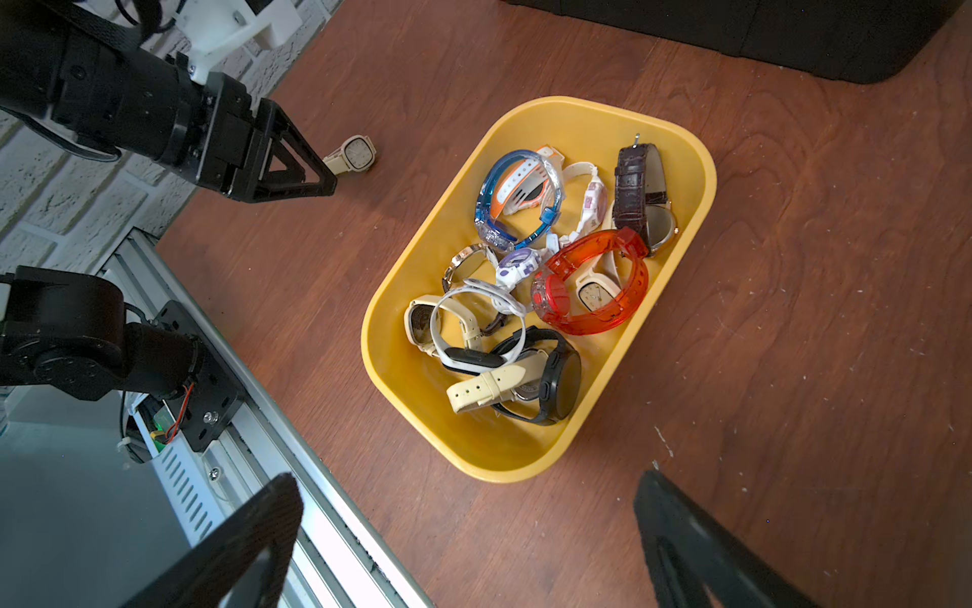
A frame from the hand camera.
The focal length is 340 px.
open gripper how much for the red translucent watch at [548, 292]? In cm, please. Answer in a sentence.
The red translucent watch at [548, 292] is approximately 8.1 centimetres in width.
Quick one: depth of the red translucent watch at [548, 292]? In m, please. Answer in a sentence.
The estimated depth of the red translucent watch at [548, 292] from the camera is 0.238 metres.
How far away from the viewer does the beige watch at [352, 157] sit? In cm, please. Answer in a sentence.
The beige watch at [352, 157] sits 39.1 centimetres from the camera.
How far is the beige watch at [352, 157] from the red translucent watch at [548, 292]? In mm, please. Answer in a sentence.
A straight line from the beige watch at [352, 157] to the red translucent watch at [548, 292] would be 285 millimetres long.
